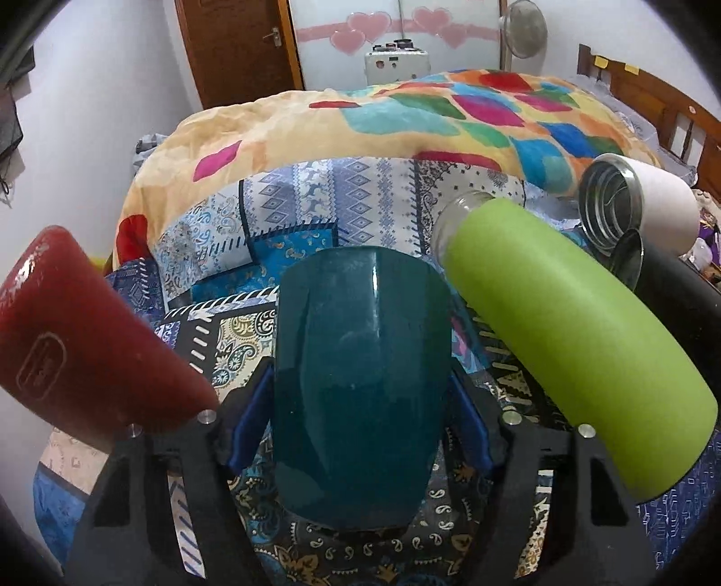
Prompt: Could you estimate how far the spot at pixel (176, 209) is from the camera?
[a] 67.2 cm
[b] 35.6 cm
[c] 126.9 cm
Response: [b] 35.6 cm

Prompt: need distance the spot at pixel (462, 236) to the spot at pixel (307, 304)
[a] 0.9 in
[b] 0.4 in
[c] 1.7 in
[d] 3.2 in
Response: [d] 3.2 in

